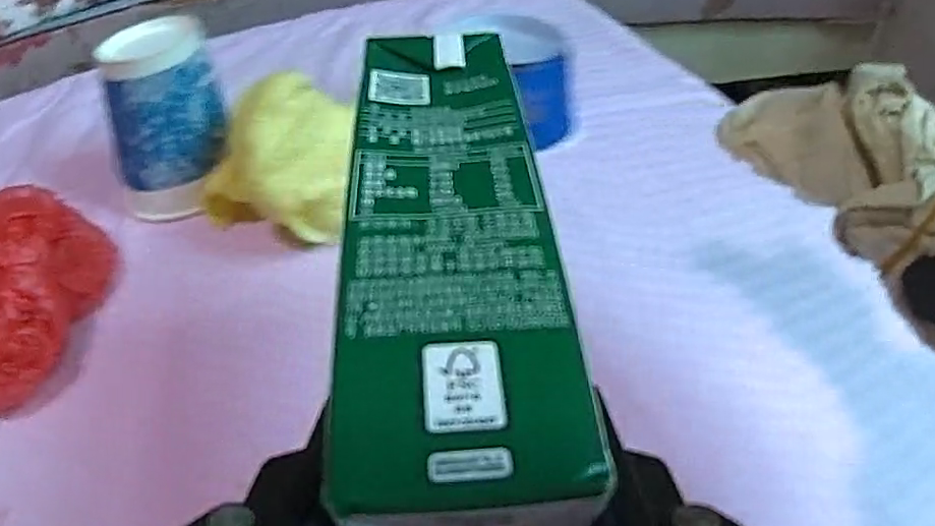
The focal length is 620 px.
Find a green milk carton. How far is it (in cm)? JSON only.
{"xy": [456, 267], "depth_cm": 9.5}
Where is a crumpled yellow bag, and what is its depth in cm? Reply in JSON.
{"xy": [283, 160], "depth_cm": 24.2}
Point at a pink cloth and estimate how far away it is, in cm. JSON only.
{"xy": [685, 287], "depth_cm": 25.2}
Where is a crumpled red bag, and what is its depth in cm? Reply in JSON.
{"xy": [13, 297], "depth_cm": 18.9}
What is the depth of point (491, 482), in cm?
7.1
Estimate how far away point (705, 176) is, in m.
0.31
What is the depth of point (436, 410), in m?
0.08
